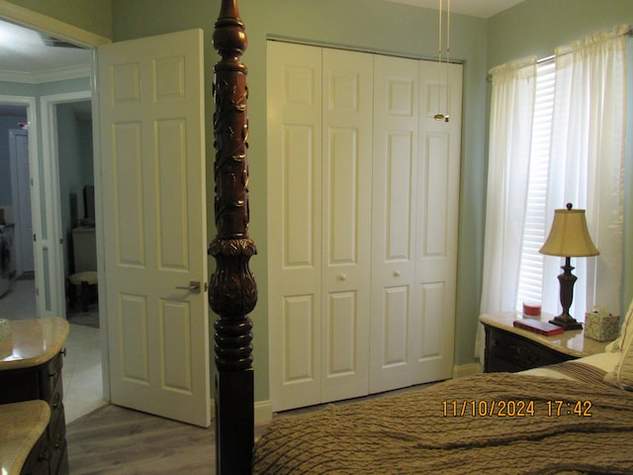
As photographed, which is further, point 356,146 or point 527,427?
point 356,146

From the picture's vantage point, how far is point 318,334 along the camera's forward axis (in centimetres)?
278

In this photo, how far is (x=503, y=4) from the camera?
2.78 metres

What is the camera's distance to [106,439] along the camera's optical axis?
94.1 inches

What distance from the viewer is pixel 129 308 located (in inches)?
103

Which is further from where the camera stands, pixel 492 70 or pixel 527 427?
pixel 492 70

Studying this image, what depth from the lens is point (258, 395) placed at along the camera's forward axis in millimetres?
2625

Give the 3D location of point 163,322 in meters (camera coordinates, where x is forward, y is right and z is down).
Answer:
(2.55, -0.92, 0.51)

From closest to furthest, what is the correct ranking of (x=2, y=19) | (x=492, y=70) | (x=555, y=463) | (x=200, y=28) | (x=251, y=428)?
(x=555, y=463) < (x=251, y=428) < (x=2, y=19) < (x=200, y=28) < (x=492, y=70)

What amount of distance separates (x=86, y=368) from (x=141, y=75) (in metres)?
2.37

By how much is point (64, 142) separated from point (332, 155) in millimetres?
3807

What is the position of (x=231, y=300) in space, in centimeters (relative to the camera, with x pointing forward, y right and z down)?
(115, -23, 17)

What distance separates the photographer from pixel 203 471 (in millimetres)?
2131

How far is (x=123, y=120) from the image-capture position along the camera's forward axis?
2523 millimetres

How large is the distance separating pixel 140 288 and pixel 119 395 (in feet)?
2.40

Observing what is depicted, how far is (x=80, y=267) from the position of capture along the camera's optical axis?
204 inches

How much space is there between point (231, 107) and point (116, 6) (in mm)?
1998

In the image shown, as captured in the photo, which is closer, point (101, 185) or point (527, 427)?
point (527, 427)

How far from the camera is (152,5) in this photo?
2494 millimetres

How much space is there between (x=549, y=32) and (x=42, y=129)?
428 centimetres

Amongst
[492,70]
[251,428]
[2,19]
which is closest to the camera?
[251,428]

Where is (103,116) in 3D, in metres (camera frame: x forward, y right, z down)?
(2.56, -1.29, -0.73)

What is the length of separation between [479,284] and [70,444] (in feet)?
9.24
